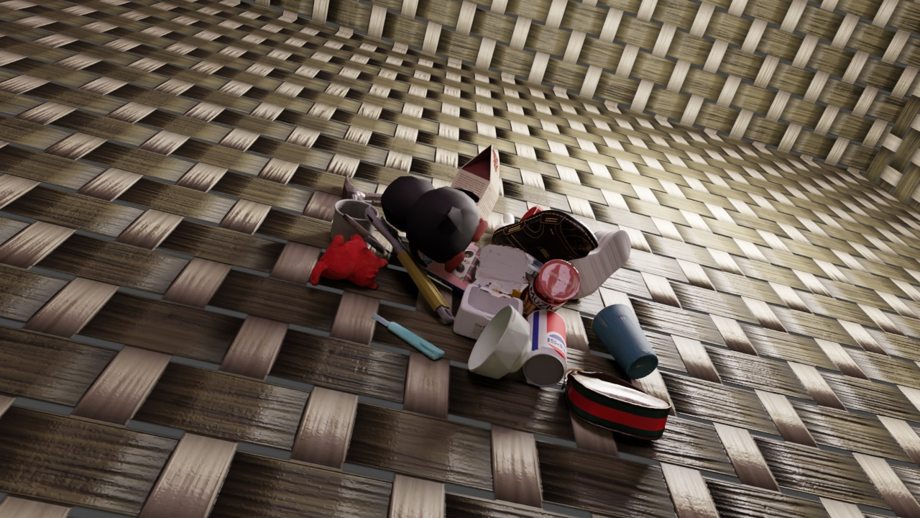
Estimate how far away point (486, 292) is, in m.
1.067
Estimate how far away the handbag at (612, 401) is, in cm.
101.0
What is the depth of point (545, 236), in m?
1.244
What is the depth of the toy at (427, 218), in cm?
117.3
